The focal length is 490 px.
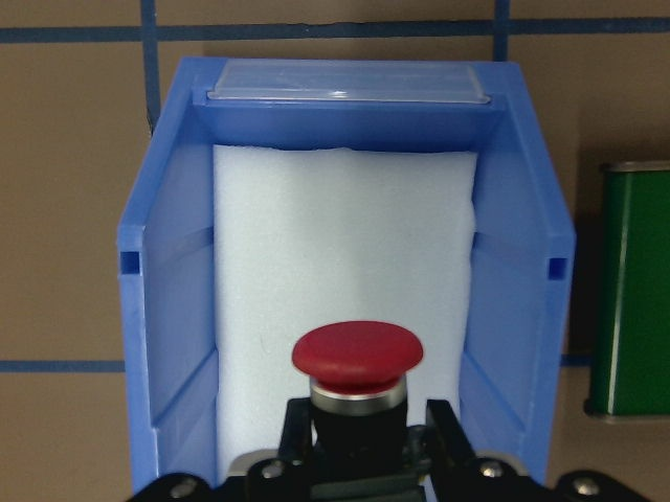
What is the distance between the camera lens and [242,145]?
0.311m

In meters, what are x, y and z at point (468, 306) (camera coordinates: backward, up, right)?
(-0.324, -0.037, 0.083)

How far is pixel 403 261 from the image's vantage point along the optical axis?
0.321m

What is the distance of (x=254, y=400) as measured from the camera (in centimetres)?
34.0

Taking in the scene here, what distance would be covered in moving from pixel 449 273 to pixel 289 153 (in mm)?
130

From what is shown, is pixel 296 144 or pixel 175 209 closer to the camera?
pixel 175 209

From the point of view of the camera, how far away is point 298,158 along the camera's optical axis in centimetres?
31.1

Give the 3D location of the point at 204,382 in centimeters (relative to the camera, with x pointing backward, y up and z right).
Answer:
(-30.7, -8.2, -8.7)

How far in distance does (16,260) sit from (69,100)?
125mm

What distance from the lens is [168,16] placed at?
32.6cm

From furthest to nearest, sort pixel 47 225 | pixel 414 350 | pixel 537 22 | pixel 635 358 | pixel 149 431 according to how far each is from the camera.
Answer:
pixel 47 225 > pixel 537 22 > pixel 635 358 > pixel 149 431 > pixel 414 350

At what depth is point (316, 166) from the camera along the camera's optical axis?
31.1 centimetres

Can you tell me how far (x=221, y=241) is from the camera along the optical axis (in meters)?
0.321

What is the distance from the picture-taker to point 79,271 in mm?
361

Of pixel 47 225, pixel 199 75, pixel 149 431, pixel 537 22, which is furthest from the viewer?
pixel 47 225

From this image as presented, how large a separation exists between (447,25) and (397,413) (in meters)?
0.275

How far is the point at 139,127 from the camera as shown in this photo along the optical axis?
341 millimetres

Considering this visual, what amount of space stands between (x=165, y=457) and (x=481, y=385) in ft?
0.593

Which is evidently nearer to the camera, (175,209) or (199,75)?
(175,209)

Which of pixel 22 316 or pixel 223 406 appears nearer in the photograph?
pixel 223 406

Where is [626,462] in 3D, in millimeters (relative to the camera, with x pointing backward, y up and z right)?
(-393, -171, 229)

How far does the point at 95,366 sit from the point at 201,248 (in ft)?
0.518

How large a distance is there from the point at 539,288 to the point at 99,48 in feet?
1.038
